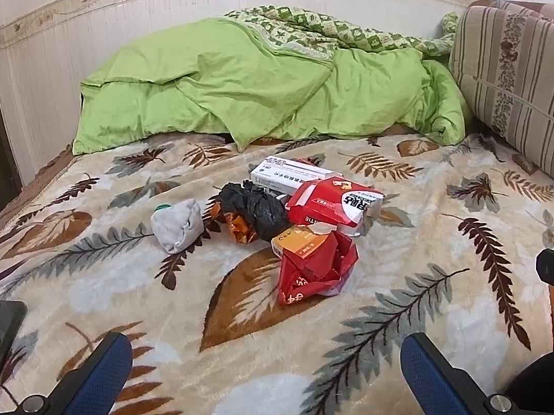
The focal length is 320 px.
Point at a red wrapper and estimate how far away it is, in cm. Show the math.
Pixel: (321, 272)
Edge pixels: (279, 274), (357, 259)
Apparent size = √((357 − 279)² + (274 − 259)²) = 79 px
True size ≈ 7.7 cm
Distance from the camera = focal length × true size / apparent size = 320 × 7.7 / 79 = 31.2 cm
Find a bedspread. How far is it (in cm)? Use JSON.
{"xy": [253, 405], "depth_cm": 21.4}
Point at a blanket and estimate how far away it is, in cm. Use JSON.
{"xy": [284, 72], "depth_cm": 69.7}
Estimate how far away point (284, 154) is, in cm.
63.3
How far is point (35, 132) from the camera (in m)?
0.927
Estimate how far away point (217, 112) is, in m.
0.651
